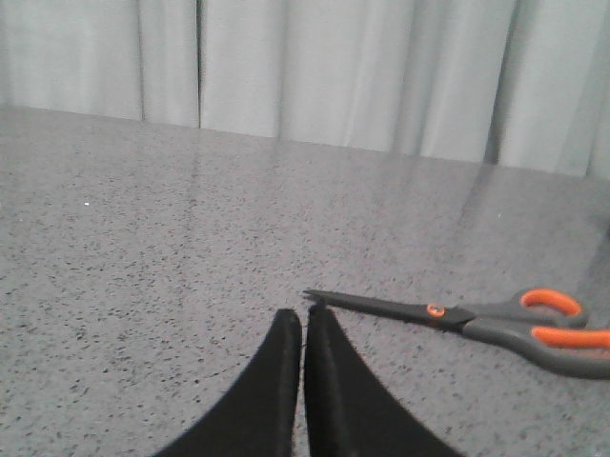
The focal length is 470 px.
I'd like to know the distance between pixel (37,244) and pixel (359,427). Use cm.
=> ~30.2 centimeters
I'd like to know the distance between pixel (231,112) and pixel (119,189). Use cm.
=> ~24.0 centimeters
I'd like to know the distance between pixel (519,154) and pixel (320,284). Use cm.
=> ~47.7 centimeters
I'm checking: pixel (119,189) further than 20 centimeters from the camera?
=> Yes
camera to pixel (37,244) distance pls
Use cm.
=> ~30.9 centimeters
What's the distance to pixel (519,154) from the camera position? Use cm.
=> ~66.5 centimeters
